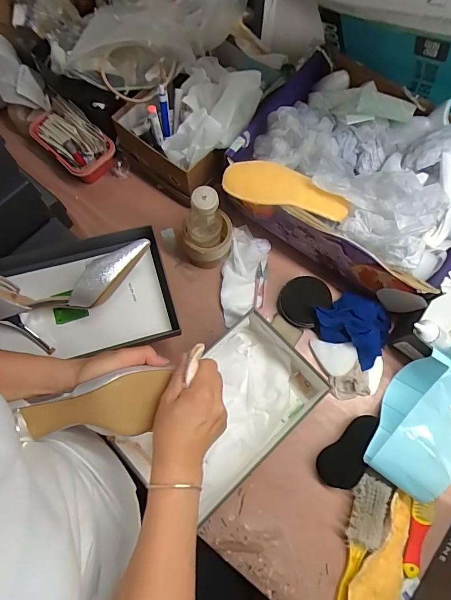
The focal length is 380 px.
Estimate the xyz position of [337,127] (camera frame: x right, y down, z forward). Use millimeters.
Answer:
(195, -302, 661)

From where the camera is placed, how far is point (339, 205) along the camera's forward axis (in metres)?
0.621

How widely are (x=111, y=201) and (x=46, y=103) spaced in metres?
0.221

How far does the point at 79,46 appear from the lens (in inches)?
26.14

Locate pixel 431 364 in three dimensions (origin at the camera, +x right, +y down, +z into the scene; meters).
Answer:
(0.317, 0.099, 0.583)

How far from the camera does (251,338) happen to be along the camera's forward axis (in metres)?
0.655

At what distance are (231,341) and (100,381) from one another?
0.271 meters

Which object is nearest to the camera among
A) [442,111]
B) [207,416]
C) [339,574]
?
[207,416]

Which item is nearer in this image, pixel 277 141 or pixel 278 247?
pixel 277 141

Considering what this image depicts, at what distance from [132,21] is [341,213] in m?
0.470

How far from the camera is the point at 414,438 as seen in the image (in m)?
0.570

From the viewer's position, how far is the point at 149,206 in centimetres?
74.4

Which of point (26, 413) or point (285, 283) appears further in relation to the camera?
point (285, 283)

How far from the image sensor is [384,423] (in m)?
0.611

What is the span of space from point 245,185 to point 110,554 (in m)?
0.521

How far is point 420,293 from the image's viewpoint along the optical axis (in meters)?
0.575

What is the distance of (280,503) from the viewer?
1.986 ft

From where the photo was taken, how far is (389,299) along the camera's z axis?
648mm

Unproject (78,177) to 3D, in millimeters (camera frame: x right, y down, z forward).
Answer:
(-293, -243, 750)

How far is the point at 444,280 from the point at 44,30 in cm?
80.4

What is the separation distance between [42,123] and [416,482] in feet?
2.933

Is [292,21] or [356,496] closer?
[356,496]

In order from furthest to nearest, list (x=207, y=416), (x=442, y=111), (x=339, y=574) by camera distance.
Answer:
(x=442, y=111) → (x=339, y=574) → (x=207, y=416)
